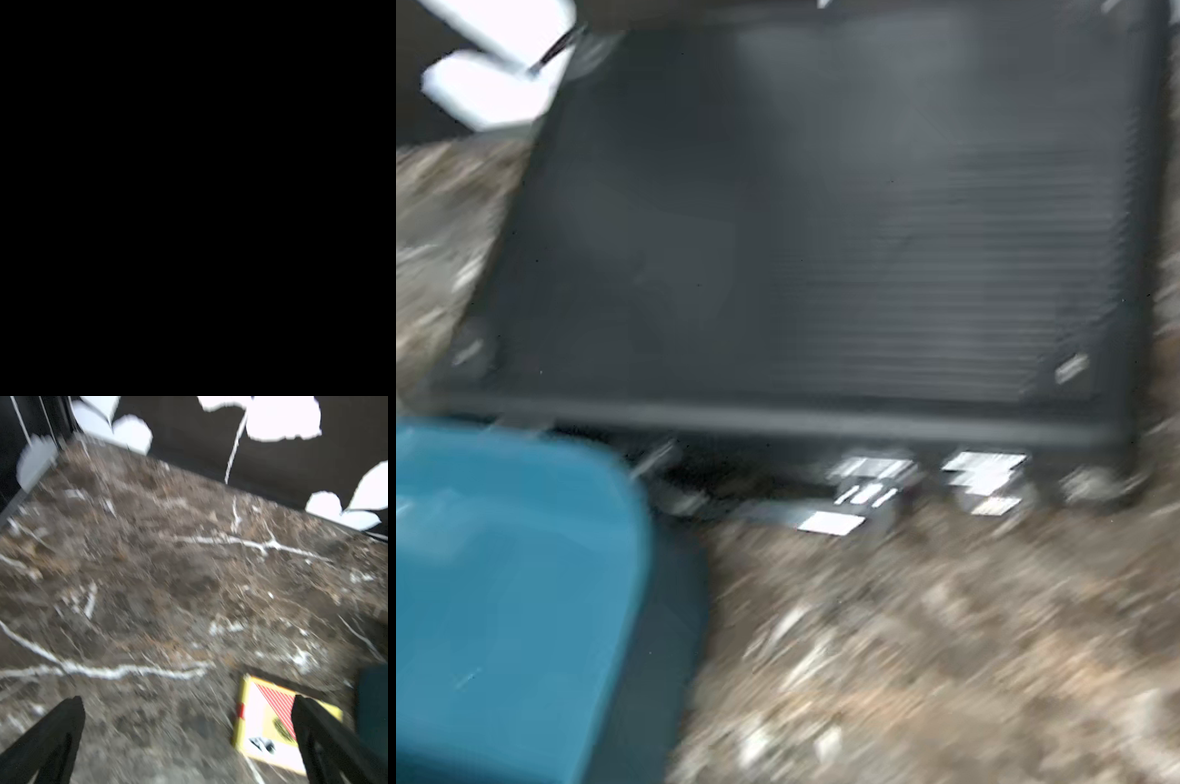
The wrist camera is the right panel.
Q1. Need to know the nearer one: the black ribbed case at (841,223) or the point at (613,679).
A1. point at (613,679)

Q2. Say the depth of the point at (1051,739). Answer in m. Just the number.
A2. 0.239

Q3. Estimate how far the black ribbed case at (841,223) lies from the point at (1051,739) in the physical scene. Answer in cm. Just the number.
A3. 19.6

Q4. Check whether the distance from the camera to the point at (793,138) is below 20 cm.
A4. No.

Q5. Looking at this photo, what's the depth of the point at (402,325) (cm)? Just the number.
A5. 49.0

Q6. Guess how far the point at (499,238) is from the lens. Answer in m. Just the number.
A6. 0.380

